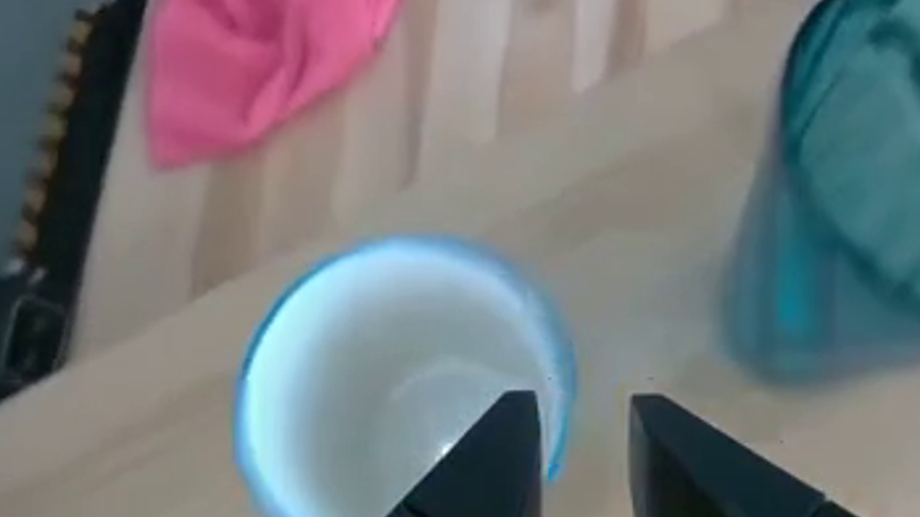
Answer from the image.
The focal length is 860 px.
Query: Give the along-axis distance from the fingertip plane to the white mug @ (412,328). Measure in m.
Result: 0.142 m
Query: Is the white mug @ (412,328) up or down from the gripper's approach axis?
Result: down
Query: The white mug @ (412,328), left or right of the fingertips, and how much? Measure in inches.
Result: left 1.7 in
